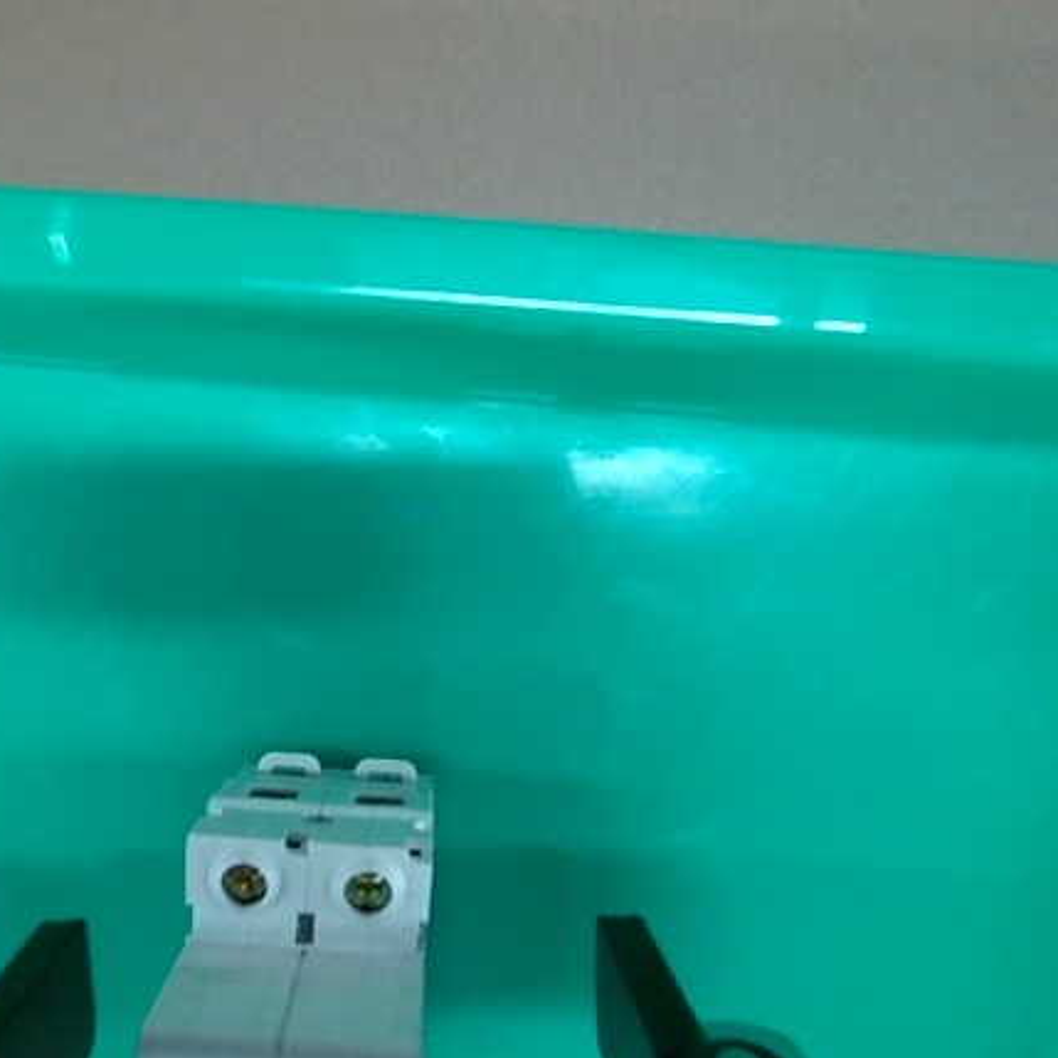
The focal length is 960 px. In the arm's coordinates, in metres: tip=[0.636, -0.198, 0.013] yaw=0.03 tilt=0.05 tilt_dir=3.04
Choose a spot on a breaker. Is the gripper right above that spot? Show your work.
Breaker: pixel (304, 990)
Spot straight below the gripper: (342, 943)
Offset right in the picture ≈ -0.002 m
Offset up in the picture ≈ 0.010 m (measured in the arm's xy plane; from this camera angle, the point appears below the landing spot)
Picture right, in the arm's axes = (cos(yaw), sin(yaw)) = (cos(0.03), sin(0.03)) = (1.000, 0.030)
Picture up, in the arm's axes = (-sin(yaw), cos(yaw)) = (-0.030, 1.000)
Move = offset right × picture right + offset up × picture up = -0.002 × (1.000, 0.030) + 0.010 × (-0.030, 1.000) = (-0.002, 0.010) m
New position = tip + move = (0.636, -0.198) + (-0.002, 0.010) = (0.634, -0.188) m
Length of the move = √((-0.002)² + 0.010²) = 0.010 m
Lined up (within 0.02 m)? 0.010 < 0.02, so yes
